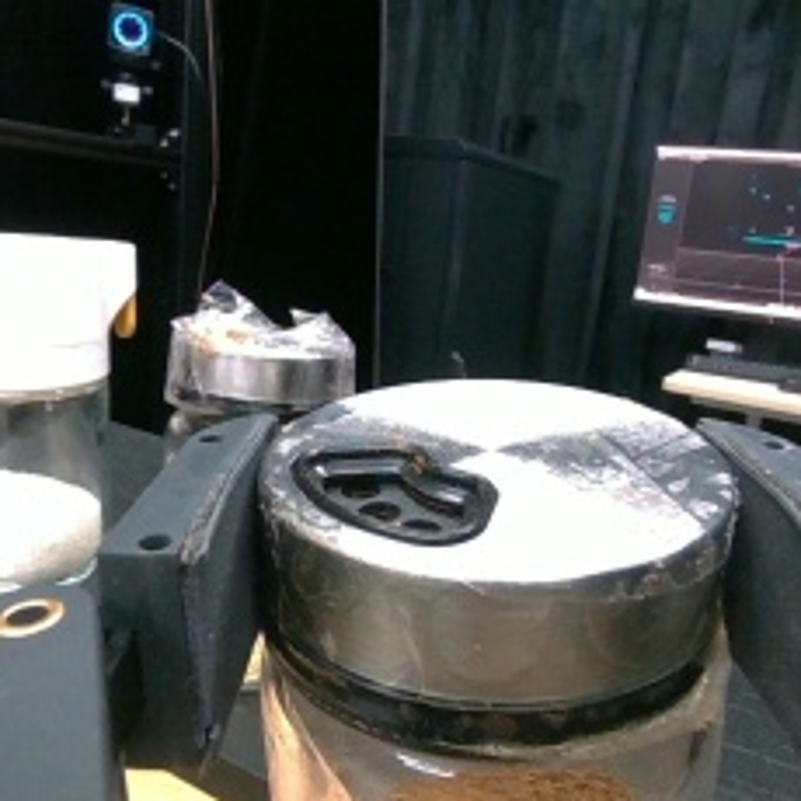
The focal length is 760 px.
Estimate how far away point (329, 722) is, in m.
0.069
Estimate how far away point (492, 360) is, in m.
1.885
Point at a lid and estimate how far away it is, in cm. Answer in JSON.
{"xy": [19, 297], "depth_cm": 24.4}
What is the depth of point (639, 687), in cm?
6.6
